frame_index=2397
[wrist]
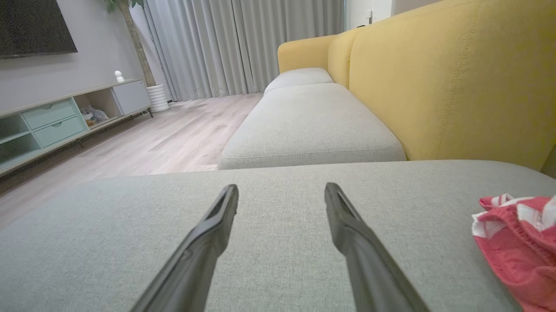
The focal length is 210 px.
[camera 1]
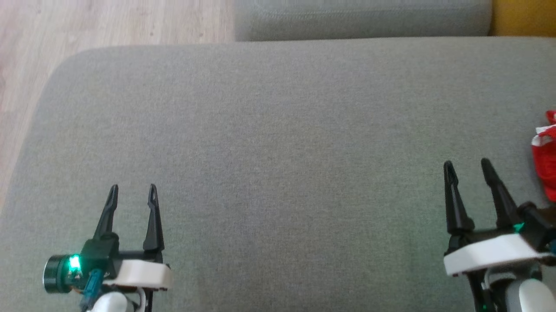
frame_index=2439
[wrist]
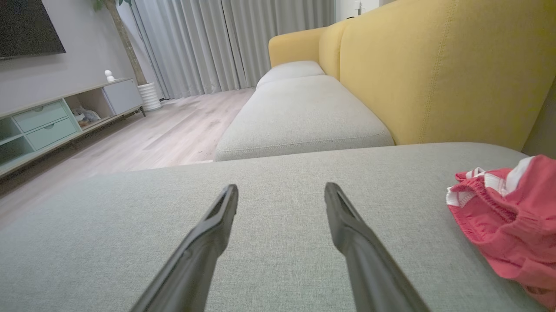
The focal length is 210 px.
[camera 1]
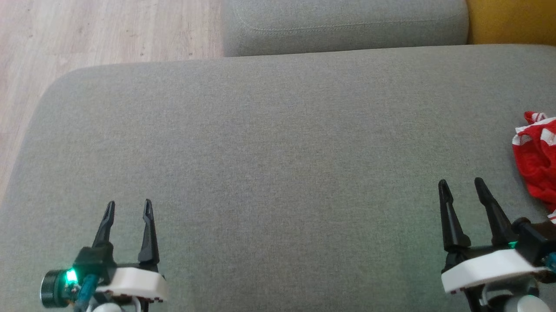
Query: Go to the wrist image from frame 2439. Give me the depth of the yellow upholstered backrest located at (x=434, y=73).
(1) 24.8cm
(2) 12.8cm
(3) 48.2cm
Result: (3) 48.2cm
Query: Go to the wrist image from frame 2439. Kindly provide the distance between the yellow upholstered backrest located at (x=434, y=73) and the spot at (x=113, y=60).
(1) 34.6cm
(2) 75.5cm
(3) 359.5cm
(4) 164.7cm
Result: (3) 359.5cm
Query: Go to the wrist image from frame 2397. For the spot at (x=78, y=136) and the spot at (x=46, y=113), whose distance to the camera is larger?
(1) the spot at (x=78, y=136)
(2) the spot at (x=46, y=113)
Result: (1) the spot at (x=78, y=136)
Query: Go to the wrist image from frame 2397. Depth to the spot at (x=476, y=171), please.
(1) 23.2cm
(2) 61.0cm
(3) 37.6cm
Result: (3) 37.6cm
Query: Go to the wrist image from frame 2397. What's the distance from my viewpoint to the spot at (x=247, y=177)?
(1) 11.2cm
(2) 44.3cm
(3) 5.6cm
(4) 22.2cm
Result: (2) 44.3cm
